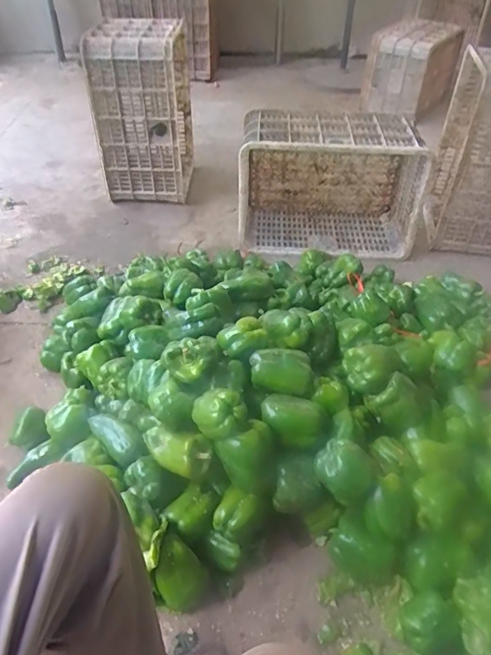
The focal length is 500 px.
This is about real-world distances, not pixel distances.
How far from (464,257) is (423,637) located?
1398 mm

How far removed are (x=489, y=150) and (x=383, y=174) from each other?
1.292 ft

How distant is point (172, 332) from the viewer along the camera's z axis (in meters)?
1.04

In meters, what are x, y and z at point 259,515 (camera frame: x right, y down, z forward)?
(0.025, 0.329, 0.868)

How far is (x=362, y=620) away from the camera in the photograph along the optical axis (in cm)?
82.4

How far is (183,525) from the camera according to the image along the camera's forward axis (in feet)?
2.73

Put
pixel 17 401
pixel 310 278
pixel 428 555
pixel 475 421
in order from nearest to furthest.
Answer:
1. pixel 428 555
2. pixel 475 421
3. pixel 17 401
4. pixel 310 278

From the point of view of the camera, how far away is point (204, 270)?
1444mm

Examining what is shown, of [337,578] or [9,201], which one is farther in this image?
[9,201]

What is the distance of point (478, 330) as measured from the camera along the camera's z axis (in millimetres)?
1328

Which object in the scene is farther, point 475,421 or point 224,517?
point 475,421

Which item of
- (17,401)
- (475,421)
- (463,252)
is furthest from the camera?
(463,252)

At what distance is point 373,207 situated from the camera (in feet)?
6.54

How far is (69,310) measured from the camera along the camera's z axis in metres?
1.29

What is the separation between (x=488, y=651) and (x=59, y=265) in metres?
1.55

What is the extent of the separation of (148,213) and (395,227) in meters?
0.97

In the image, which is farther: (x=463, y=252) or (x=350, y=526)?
(x=463, y=252)

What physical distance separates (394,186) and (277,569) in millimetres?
1524

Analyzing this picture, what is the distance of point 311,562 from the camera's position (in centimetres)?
90.3

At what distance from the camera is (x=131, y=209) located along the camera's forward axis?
2.03m

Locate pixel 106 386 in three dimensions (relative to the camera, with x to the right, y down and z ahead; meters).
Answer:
(-0.296, 0.126, 1.053)

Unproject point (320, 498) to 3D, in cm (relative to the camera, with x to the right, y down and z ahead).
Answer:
(13.2, 29.9, 86.6)

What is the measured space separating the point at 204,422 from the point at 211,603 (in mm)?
309
